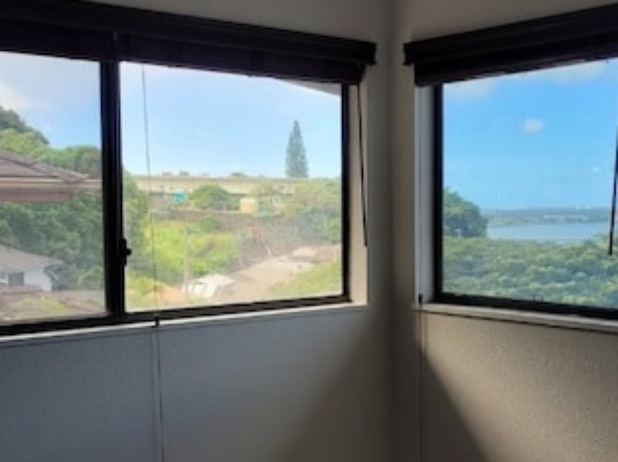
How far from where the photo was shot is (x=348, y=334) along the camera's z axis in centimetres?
305

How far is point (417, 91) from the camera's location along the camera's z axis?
120 inches

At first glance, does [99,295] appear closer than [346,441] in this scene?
Yes

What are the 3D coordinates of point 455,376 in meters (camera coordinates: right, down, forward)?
(0.49, 0.48, 2.91)

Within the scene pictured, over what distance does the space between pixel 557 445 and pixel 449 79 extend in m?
1.22

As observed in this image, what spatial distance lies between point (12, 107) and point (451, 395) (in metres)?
1.60

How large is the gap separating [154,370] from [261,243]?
56cm

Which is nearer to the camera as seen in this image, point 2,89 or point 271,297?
point 2,89

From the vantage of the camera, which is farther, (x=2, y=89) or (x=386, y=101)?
(x=386, y=101)

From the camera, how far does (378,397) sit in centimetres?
313

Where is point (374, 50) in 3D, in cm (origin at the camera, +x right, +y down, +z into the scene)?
(23, -62, 308)

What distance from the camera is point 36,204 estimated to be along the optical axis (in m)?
2.48

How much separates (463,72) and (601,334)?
958 millimetres

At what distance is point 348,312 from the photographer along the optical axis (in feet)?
10.0

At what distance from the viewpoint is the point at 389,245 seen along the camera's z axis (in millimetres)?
3162

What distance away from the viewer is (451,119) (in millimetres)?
3032

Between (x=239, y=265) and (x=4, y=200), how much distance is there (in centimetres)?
76

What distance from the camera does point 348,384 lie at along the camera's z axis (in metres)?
3.05

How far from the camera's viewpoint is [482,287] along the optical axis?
293cm

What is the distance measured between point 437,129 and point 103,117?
3.69ft

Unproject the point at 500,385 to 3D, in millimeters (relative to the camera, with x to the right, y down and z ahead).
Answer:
(606, 490, 2749)
